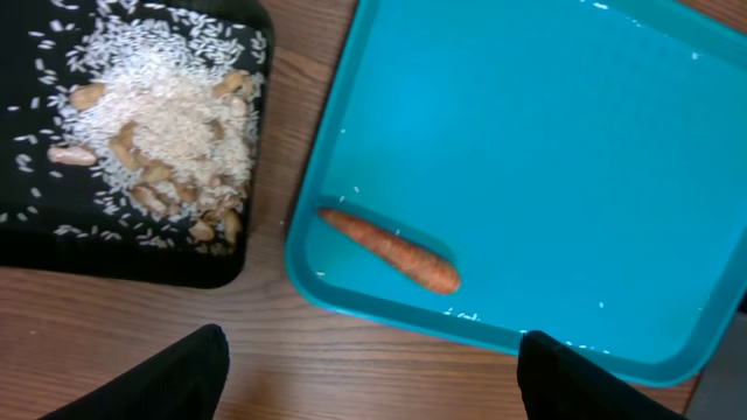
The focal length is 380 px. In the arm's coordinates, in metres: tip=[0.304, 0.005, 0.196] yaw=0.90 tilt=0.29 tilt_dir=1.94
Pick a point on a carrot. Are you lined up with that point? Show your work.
Carrot: pixel (416, 261)
Spot straight below the gripper: (333, 203)
Error right in the image ≈ 0.061 m
Error up in the image ≈ -0.041 m
Image right, in the arm's axes = (cos(yaw), sin(yaw)) = (cos(0.90), sin(0.90)) = (0.622, 0.783)
Image up, in the arm's axes = (-sin(yaw), cos(yaw)) = (-0.783, 0.622)
Move = error right · image right + error up · image up = 0.061 · (0.622, 0.783) + (-0.041) · (-0.783, 0.622) = (0.070, 0.022) m
Target = tip + move = (0.304, 0.005) + (0.070, 0.022) = (0.374, 0.027) m
Length of the move = √(0.070² + 0.022²) = 0.073 m
Lined up (within 0.02 m)? 0.073 ≥ 0.02, so no
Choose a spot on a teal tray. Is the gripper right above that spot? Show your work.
Teal tray: pixel (532, 139)
Spot straight below the gripper: (333, 203)
Error right in the image ≈ 0.158 m
Error up in the image ≈ 0.050 m
Image right, in the arm's axes = (cos(yaw), sin(yaw)) = (cos(0.90), sin(0.90)) = (0.622, 0.783)
Image up, in the arm's axes = (-sin(yaw), cos(yaw)) = (-0.783, 0.622)
Move = error right · image right + error up · image up = 0.158 · (0.622, 0.783) + 0.050 · (-0.783, 0.622) = (0.059, 0.155) m
Target = tip + move = (0.304, 0.005) + (0.059, 0.155) = (0.363, 0.160) m
Length of the move = √(0.059² + 0.155²) = 0.166 m
Lined up (within 0.02 m)? 0.166 ≥ 0.02, so no
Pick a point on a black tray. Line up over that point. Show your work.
Black tray: pixel (89, 256)
Spot straight below the gripper: (333, 203)
Error right in the image ≈ -0.173 m
Error up in the image ≈ -0.034 m
Image right, in the arm's axes = (cos(yaw), sin(yaw)) = (cos(0.90), sin(0.90)) = (0.622, 0.783)
Image up, in the arm's axes = (-sin(yaw), cos(yaw)) = (-0.783, 0.622)
Move = error right · image right + error up · image up = -0.173 · (0.622, 0.783) + (-0.034) · (-0.783, 0.622) = (-0.081, -0.157) m
Target = tip + move = (0.304, 0.005) + (-0.081, -0.157) = (0.223, -0.152) m
Length of the move = √((-0.081)² + (-0.157)²) = 0.177 m
Lined up already (within 0.02 m)? 0.177 ≥ 0.02, so no
